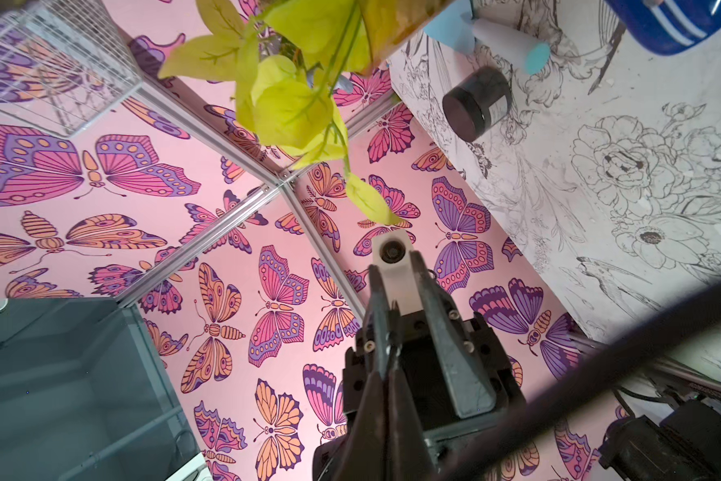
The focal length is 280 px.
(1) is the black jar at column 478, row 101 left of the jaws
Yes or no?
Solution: No
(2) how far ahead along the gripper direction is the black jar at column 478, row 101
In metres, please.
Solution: 0.31
